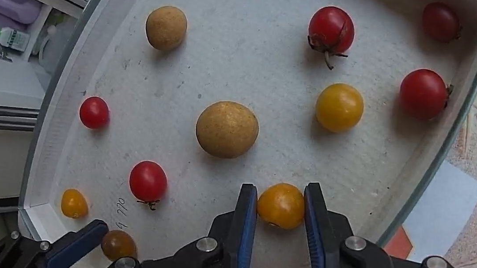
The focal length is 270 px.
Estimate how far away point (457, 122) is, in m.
0.089
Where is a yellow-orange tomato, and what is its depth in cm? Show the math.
Location: (281, 204)
Opposite edges: (274, 224), (290, 184)
Size in the image = √((290 - 274)² + (224 - 184)²) = 43 px
Real size ≈ 2.0 cm
Depth = focal length · real size / size in the image = 270 · 2.0 / 43 = 12.6 cm
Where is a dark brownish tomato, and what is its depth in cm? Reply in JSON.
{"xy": [441, 23], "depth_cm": 10.9}
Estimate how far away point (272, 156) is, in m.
0.133
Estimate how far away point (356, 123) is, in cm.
11.5
